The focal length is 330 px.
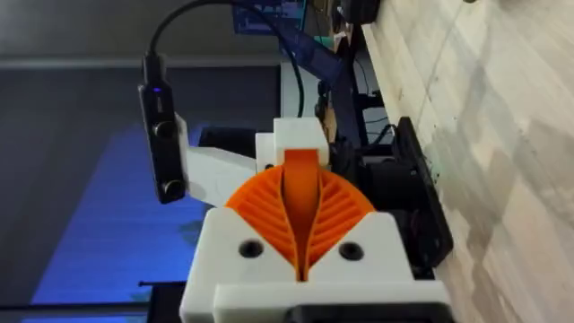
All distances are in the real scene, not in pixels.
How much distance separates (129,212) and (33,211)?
564 millimetres

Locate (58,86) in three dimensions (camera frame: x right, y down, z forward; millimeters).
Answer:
(-1520, -459, 2139)

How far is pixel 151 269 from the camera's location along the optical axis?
1.770 metres

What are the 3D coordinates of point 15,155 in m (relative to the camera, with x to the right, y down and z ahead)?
(-1.683, -0.006, 1.998)

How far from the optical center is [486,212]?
28.0 cm

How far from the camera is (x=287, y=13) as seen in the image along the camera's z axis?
1201 millimetres

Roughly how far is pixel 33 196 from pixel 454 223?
2.310 m

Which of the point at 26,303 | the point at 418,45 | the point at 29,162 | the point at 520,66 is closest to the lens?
the point at 520,66

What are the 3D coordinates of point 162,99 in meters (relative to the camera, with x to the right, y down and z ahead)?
(-0.109, -0.049, 0.279)

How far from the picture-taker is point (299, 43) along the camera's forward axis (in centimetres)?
77.1

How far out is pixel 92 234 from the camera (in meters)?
1.837

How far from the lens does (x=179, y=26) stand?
193.4 cm

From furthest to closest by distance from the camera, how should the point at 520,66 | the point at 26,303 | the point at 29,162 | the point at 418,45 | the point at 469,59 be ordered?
the point at 29,162, the point at 26,303, the point at 418,45, the point at 469,59, the point at 520,66

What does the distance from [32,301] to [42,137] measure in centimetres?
94.9

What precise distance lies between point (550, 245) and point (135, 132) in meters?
2.155

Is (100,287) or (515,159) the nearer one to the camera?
(515,159)

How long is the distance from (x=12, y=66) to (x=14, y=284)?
136.3cm

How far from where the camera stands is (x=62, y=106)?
2095 mm

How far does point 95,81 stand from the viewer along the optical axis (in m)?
2.148

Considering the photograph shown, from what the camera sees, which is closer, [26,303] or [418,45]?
[418,45]

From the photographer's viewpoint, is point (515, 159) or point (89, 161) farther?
point (89, 161)

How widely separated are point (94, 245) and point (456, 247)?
1989mm

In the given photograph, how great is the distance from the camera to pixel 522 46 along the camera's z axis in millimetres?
232
